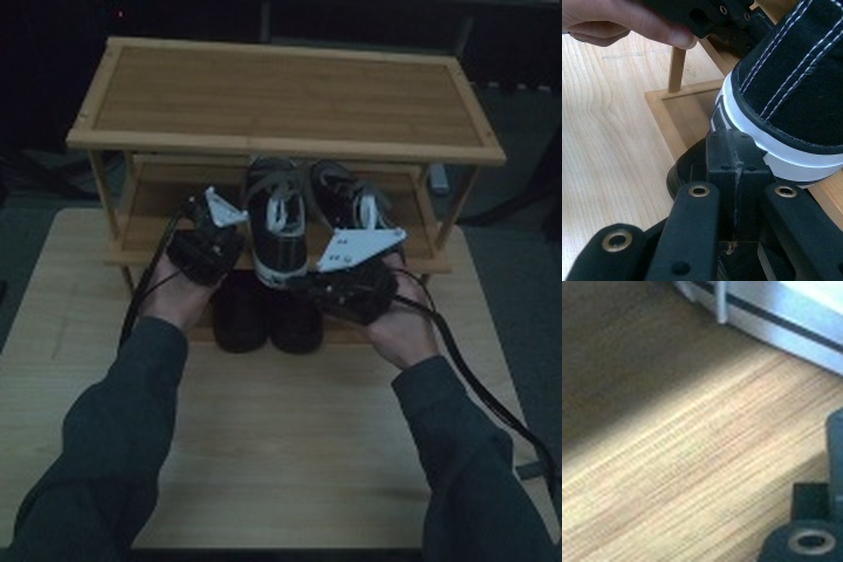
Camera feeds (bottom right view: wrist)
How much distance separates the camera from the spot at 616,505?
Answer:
0.130 m
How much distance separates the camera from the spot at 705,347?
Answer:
0.153 m
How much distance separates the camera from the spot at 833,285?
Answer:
0.118 m
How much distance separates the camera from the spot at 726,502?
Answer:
0.121 m
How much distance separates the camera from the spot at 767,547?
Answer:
0.069 m
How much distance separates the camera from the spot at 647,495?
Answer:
0.129 m
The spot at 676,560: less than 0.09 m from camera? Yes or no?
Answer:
no
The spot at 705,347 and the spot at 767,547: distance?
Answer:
0.091 m
